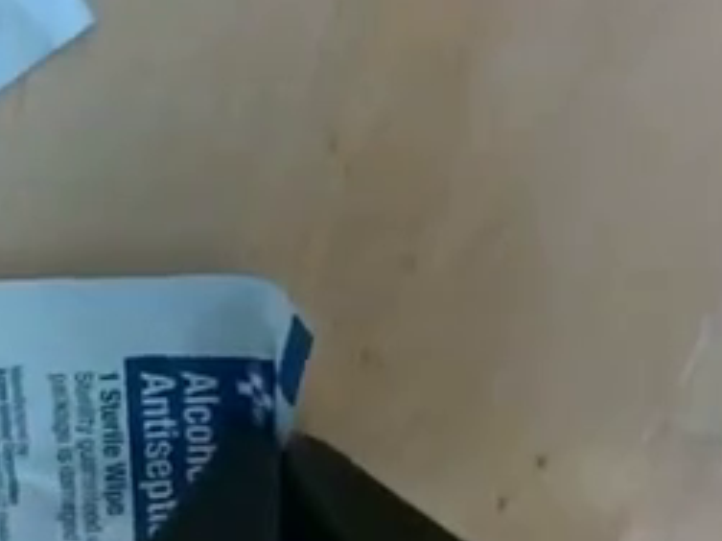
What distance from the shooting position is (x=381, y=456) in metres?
0.099

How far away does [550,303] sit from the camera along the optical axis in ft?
0.314

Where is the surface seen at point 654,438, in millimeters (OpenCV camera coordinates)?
(30, 17, 102)

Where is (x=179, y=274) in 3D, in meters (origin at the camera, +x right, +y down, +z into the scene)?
(-0.018, 0.000, 0.092)

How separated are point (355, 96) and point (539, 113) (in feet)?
0.055

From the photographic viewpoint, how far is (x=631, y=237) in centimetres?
9.5

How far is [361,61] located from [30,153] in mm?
32

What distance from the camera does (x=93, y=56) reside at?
8.5 cm

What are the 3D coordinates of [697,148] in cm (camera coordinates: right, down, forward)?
(3.0, -1.1, 9.3)

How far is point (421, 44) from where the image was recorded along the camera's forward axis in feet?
0.285

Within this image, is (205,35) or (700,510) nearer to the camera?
(205,35)

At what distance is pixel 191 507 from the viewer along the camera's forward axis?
8.1 centimetres

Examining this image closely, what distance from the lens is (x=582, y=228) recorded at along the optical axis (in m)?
0.094

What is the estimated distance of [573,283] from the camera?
9.5 cm

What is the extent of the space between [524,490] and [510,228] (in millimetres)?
29

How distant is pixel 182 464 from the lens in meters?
0.095
